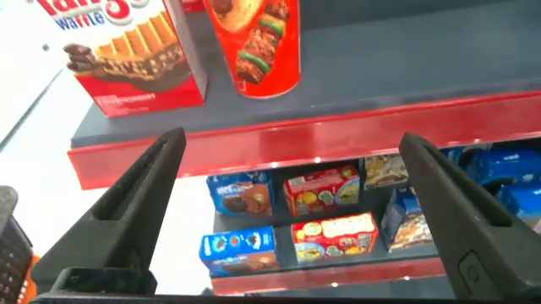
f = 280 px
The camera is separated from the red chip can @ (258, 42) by 19.4cm.
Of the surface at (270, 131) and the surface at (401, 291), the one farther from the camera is the surface at (401, 291).
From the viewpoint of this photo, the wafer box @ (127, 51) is 19.3cm away.
